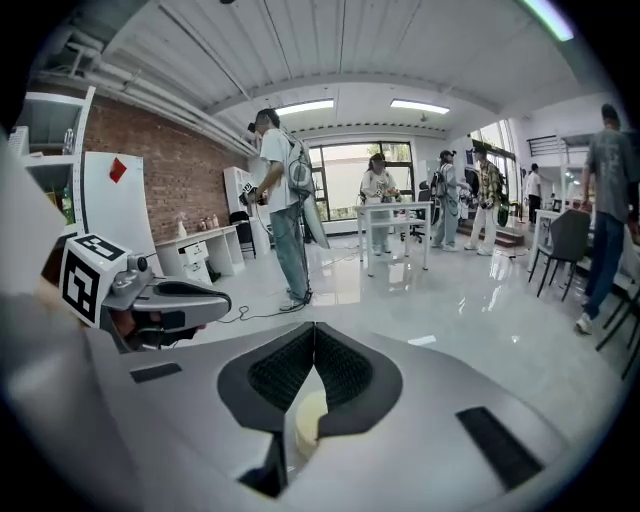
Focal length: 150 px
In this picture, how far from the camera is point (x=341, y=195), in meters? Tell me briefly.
Point (x=341, y=195) is at a depth of 4.133 m.
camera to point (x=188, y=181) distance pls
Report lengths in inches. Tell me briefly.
The depth of point (x=188, y=181) is 70.4 in.
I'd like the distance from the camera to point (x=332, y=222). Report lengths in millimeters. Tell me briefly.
The camera sees point (x=332, y=222) at a depth of 4134 mm.
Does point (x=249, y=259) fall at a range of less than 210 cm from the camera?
No.
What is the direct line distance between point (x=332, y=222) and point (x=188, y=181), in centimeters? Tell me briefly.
The distance from point (x=332, y=222) to point (x=188, y=181) is 337.2 cm.
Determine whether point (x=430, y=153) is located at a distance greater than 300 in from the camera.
No.
